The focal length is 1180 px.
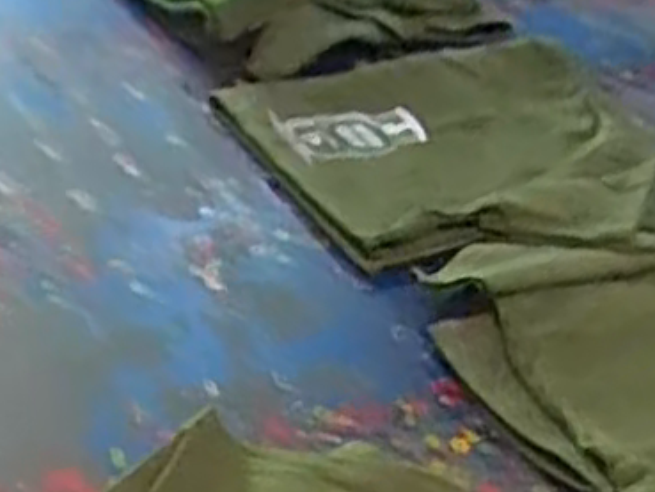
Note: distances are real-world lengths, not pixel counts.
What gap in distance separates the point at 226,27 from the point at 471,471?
507 mm

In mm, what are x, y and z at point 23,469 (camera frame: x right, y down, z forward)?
(-168, 124, 637)

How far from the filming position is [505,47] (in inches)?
43.45

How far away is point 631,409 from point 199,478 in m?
0.285

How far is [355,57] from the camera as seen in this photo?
105.7cm

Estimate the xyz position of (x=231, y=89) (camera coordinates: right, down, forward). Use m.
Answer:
(-0.081, -0.130, 0.995)

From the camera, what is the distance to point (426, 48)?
3.562ft

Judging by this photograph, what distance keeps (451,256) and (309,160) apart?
16.1 cm

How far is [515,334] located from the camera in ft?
2.499

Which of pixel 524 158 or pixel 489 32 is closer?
pixel 524 158

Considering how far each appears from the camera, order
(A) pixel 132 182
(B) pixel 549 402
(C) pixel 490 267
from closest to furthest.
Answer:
(B) pixel 549 402, (C) pixel 490 267, (A) pixel 132 182

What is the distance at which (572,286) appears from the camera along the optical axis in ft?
2.640

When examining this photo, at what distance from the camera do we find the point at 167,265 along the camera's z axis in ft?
2.622

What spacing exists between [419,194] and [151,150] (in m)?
0.212

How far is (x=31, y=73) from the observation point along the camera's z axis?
1.004 meters

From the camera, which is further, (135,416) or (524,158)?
(524,158)

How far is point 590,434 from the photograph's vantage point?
0.700 meters

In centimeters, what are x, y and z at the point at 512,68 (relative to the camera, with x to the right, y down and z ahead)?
(16.3, -15.7, 108.9)

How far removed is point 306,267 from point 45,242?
0.184m

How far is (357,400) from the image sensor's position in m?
0.727

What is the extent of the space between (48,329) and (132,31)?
41.7cm

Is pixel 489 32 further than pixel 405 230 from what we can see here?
Yes

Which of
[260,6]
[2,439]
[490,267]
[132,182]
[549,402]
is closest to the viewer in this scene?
[2,439]
